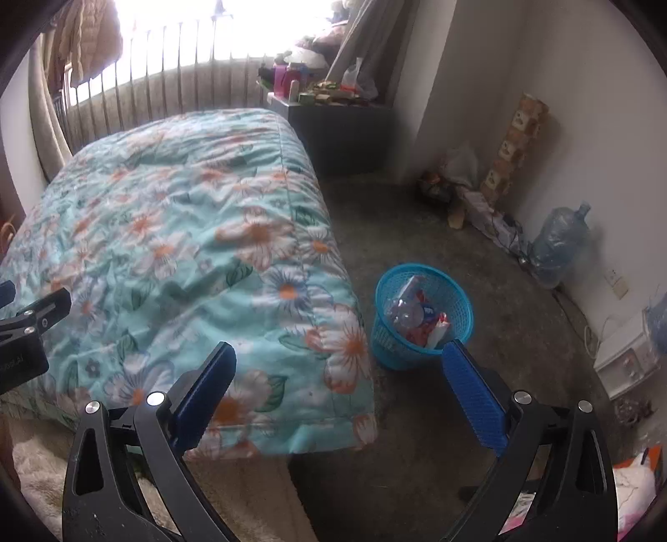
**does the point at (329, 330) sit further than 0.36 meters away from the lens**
no

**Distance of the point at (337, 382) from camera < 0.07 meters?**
no

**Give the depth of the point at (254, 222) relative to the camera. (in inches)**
9.1 inches

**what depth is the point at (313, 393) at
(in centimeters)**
15.9 centimeters

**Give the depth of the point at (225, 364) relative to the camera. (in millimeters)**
96 millimeters

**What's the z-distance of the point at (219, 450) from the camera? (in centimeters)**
12.7 centimeters

